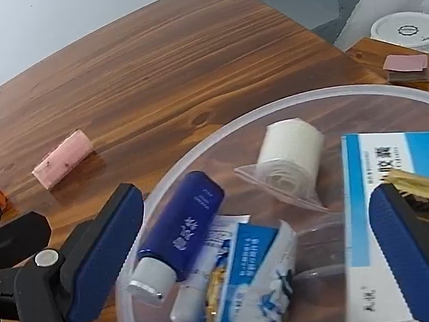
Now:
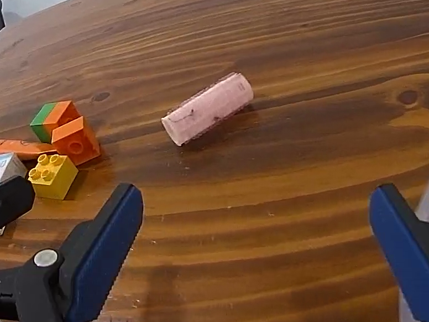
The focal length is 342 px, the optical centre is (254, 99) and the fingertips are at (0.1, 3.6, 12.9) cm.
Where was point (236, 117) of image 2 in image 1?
[84, 162]
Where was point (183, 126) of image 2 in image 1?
[44, 175]
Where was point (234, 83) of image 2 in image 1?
[75, 137]
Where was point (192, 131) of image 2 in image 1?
[52, 177]
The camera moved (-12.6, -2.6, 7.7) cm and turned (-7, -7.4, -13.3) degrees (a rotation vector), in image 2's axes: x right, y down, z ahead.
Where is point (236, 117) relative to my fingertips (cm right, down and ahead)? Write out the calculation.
Match in image 1: (84, 162)
Lens distortion: too large to triangulate
Depth by eye ≈ 26.8 cm
Right of the camera = (x - centre x) · depth / focal length = (236 - 254) · 26.8 / 342 = -1.4 cm
Down from the camera = (y - centre y) · depth / focal length = (117 - 99) · 26.8 / 342 = 1.4 cm
Offset = (right, down, depth) - fingertips = (-1.4, 1.4, 26.8) - (0.1, 3.6, 12.9) = (-1.5, -2.2, 13.9) cm
Between the fingers? no
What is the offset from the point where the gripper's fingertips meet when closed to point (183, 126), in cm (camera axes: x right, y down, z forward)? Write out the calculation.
Match in image 1: (44, 175)
Lens distortion: too large to triangulate
Depth by eye ≈ 24.0 cm
Right of the camera = (x - centre x) · depth / focal length = (183 - 254) · 24.0 / 342 = -5.0 cm
Down from the camera = (y - centre y) · depth / focal length = (126 - 99) · 24.0 / 342 = 1.9 cm
Offset = (right, down, depth) - fingertips = (-5.0, 1.9, 24.0) - (0.1, 3.6, 12.9) = (-5.1, -1.7, 11.1) cm
Between the fingers? no
